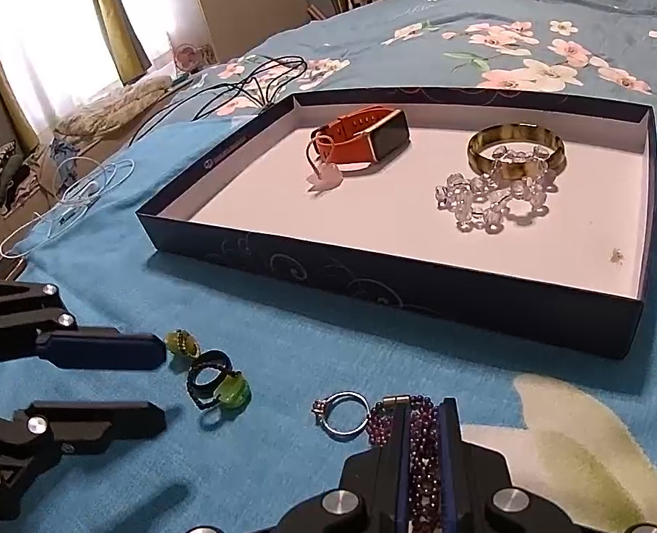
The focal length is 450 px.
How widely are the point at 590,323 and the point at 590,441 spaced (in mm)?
42

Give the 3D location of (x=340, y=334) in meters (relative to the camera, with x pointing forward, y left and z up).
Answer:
(0.191, -0.005, -0.029)

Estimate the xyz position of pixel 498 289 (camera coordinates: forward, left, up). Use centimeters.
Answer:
(14.8, -5.9, -0.8)

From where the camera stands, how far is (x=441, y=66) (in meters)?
0.56

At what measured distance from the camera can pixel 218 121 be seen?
0.50m

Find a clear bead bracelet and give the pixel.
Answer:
(490,199)

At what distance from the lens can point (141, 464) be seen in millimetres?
170

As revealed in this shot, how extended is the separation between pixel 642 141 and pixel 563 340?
0.581ft

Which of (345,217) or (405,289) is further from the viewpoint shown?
(345,217)

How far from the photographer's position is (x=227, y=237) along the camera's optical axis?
0.761 feet

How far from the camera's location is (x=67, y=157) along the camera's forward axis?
1.87 m

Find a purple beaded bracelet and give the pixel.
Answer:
(424, 458)

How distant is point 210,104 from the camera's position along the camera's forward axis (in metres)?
0.93

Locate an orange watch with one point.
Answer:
[361, 141]

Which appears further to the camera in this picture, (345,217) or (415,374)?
(345,217)

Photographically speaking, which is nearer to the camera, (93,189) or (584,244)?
(584,244)

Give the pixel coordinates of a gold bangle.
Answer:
(514, 146)

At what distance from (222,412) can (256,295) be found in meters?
0.07

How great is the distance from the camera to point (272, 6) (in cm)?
250.7

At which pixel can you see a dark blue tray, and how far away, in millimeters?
[418, 281], 169 millimeters

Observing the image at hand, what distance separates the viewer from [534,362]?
0.15 m

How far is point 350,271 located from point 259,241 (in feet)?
0.17
